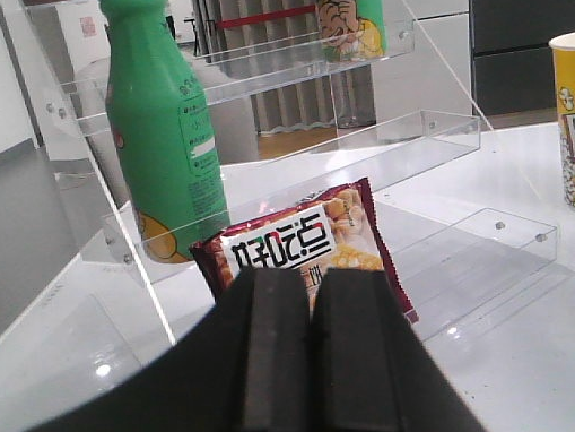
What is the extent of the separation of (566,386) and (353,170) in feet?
0.700

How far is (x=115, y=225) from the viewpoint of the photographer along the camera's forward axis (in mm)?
382

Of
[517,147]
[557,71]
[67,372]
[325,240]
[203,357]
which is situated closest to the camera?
[203,357]

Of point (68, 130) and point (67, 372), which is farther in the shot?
point (67, 372)

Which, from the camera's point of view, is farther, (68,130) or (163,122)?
(68,130)

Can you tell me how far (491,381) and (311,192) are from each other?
181mm

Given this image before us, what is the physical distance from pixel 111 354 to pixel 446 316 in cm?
28.5

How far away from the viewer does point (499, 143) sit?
2.727 feet

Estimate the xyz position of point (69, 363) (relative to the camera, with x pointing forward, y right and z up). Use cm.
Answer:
(49.0, -18.4, -12.4)

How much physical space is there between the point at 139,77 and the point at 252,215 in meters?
0.119

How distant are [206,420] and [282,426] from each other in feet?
0.037

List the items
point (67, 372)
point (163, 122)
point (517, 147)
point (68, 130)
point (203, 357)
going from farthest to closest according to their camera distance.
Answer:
point (517, 147) → point (67, 372) → point (68, 130) → point (163, 122) → point (203, 357)

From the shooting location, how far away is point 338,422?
7.2 centimetres

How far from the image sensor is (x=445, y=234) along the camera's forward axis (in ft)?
1.920

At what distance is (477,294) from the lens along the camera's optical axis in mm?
476

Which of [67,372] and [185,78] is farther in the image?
[67,372]

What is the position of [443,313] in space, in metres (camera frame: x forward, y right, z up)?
(0.458, 0.129, -0.080)

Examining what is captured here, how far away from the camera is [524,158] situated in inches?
29.63

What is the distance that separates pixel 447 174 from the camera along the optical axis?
74.8 cm

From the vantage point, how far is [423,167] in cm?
49.1

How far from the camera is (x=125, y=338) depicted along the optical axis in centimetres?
51.1

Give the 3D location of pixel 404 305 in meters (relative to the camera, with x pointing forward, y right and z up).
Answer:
(0.427, 0.090, -0.069)

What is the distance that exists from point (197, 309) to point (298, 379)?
464mm
